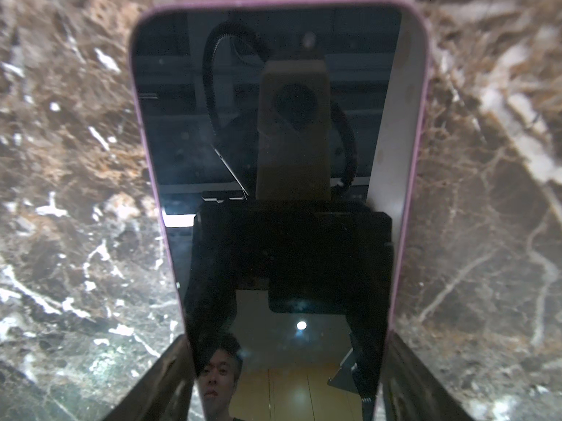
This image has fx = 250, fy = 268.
The camera sees pixel (541, 23) at a depth of 2.6 inches.
Pixel (526, 365) appears at a camera distance of 3.6 inches.
In camera coordinates, pixel (252, 9) has a depth of 3.1 inches.
Measured from the camera, the closer of pixel (43, 13) and pixel (33, 308) is pixel (43, 13).
The estimated distance from pixel (384, 342) to pixel (541, 23) is 4.1 inches.
The z-distance from the camera to pixel (384, 342) is 3.5 inches.
